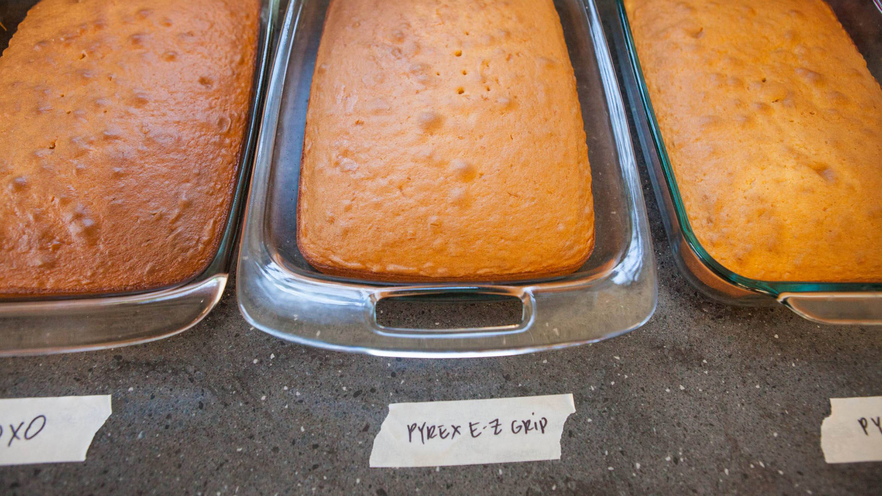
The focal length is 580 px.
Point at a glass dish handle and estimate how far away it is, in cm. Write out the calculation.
Pixel: (455, 291)
Opposite edges: (369, 307), (533, 307)
Apparent size = 533 - 369 = 164 px
Actual size ≈ 9.6 cm
Depth = focal length * actual size / apparent size = 580 * 9.6 / 164 = 34.0 cm
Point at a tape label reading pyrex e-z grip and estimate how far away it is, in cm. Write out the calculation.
Pixel: (473, 431)
Opposite edges: (374, 440), (575, 410)
Apparent size = sqrt((575 - 374)^2 + (440 - 410)^2) = 203 px
Actual size ≈ 12.1 cm
Depth = focal length * actual size / apparent size = 580 * 12.1 / 203 = 34.6 cm
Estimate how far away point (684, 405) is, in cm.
35.9
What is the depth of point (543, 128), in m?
0.377
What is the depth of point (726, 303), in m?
0.388
